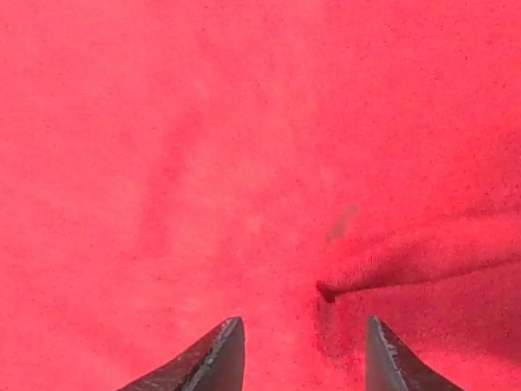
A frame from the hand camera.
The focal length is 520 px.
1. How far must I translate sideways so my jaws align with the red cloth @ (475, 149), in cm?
right: 5.6
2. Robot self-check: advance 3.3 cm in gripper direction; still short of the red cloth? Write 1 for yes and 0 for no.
1
